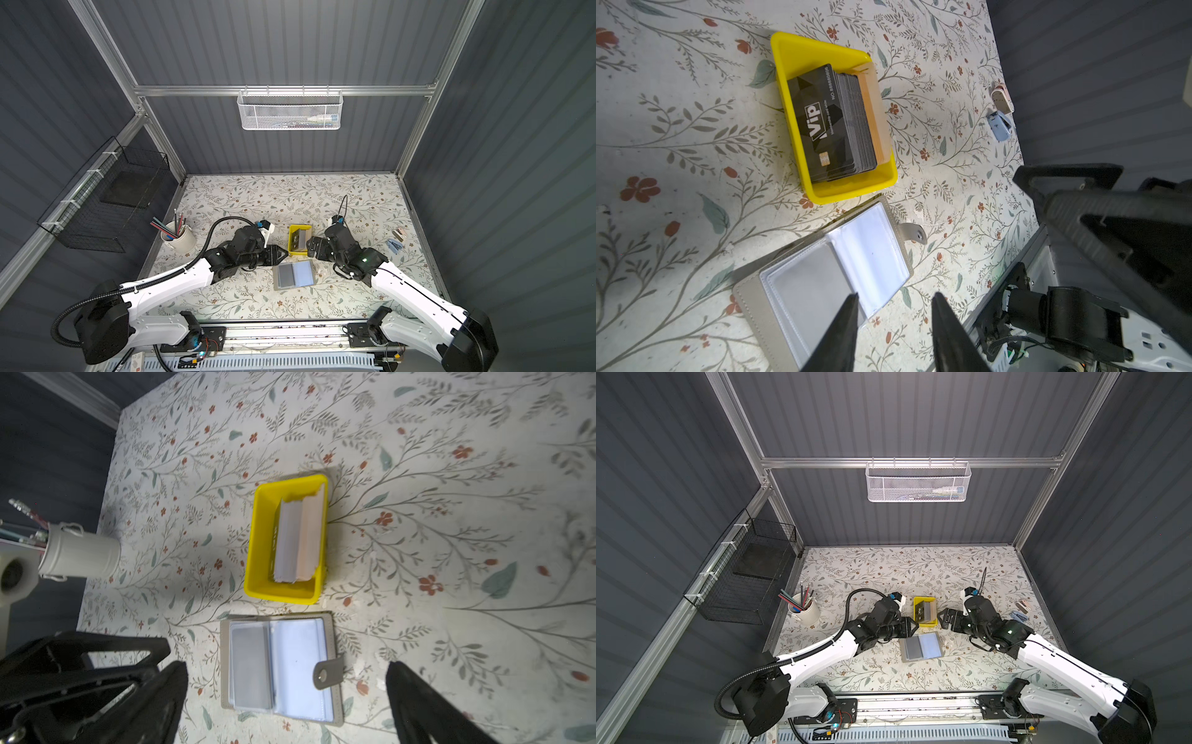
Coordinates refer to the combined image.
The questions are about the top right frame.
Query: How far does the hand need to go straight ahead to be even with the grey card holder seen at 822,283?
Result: 71 millimeters
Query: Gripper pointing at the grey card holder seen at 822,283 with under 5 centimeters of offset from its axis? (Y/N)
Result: N
